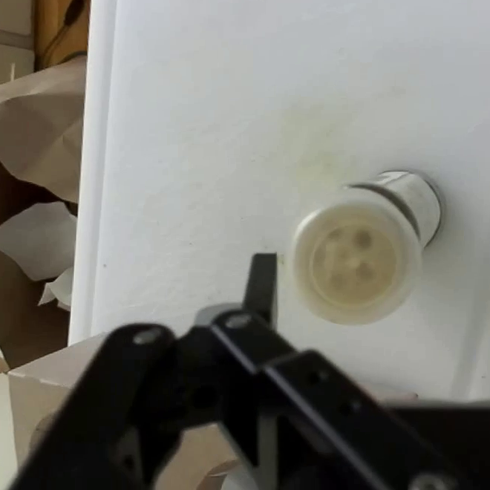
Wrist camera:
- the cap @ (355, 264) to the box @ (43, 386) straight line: 21 centimetres
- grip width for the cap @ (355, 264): 4 centimetres
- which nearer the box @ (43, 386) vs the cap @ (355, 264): the cap
